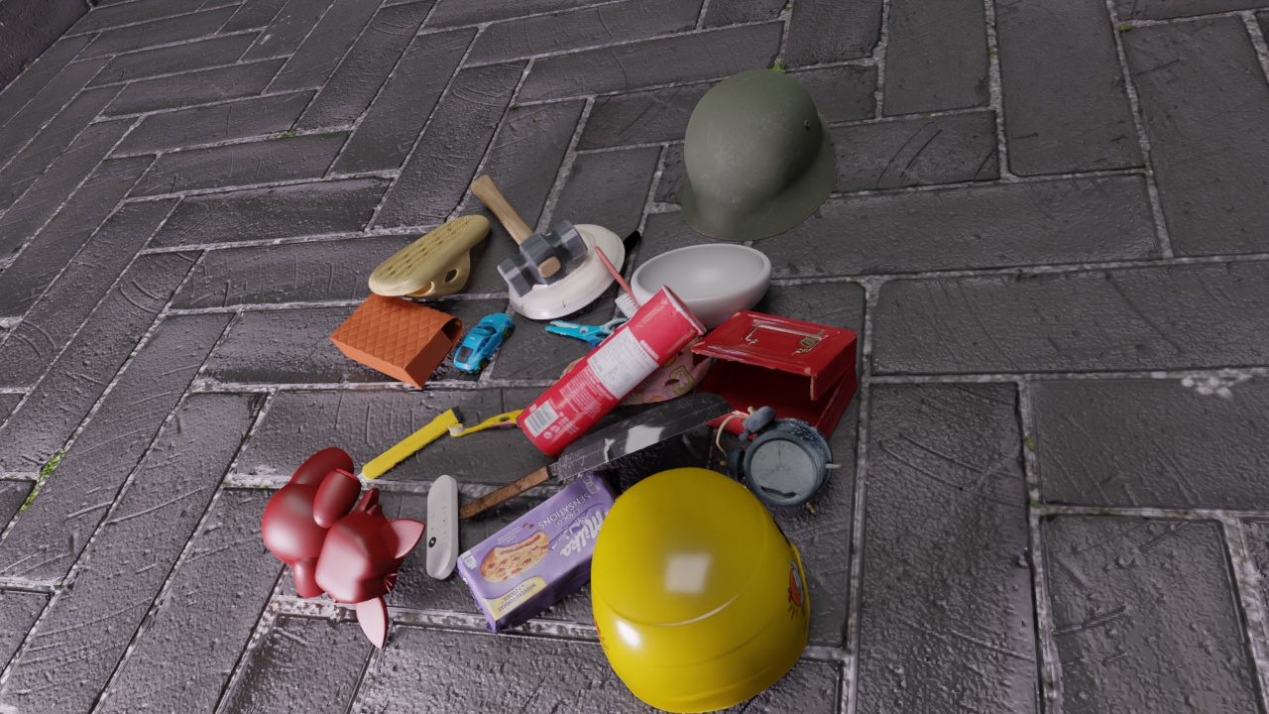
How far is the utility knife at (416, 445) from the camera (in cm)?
116.7
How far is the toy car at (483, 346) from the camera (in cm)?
125.1
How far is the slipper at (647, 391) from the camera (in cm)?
111.2
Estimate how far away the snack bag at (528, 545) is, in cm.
97.5
